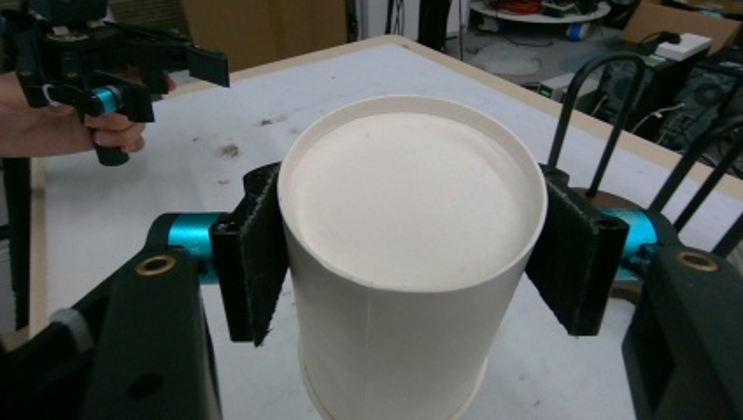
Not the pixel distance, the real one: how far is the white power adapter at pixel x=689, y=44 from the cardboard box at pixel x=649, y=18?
1050 millimetres

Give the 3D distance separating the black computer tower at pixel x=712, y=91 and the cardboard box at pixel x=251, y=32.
1807 millimetres

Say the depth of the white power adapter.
1360 millimetres

